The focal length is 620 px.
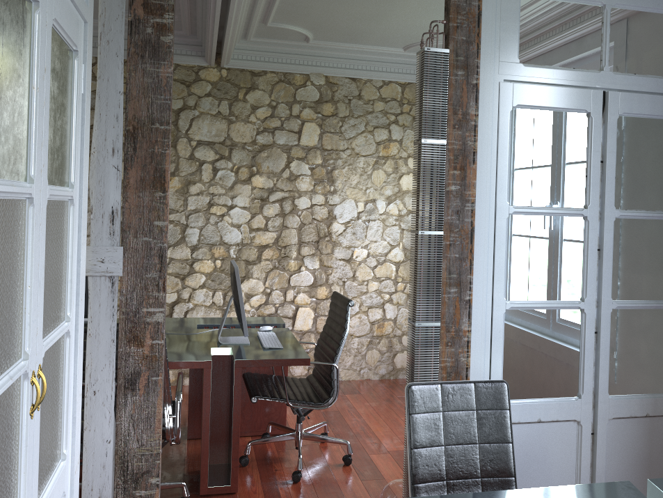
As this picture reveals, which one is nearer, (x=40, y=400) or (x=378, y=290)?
(x=40, y=400)

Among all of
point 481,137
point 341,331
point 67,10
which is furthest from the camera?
point 341,331

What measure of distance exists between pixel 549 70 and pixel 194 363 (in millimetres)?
2324

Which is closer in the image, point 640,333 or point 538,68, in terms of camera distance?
point 538,68

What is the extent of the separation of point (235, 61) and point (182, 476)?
132 inches

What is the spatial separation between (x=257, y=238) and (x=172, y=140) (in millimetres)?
1122

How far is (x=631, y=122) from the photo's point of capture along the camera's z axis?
288 centimetres

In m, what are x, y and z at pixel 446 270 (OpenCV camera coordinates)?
(0.51, 0.09, 2.71)

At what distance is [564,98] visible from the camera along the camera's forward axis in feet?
9.12

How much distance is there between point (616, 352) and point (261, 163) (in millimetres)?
3421

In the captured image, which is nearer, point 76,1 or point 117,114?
point 76,1

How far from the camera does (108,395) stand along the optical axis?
8.35 ft

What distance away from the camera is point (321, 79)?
5496mm

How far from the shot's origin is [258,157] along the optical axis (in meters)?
5.44

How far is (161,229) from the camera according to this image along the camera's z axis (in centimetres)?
253

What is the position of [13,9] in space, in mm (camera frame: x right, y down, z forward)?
(-704, -530, 1345)

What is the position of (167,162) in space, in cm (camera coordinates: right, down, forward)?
(-67, -35, 252)

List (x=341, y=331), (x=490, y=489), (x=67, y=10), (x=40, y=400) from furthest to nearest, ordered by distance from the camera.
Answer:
(x=341, y=331) → (x=490, y=489) → (x=67, y=10) → (x=40, y=400)

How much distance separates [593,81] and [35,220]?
2.43 m

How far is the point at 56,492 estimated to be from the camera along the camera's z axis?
6.35ft

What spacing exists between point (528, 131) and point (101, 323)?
202 cm

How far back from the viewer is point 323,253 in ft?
18.4

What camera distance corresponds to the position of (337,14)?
442 centimetres
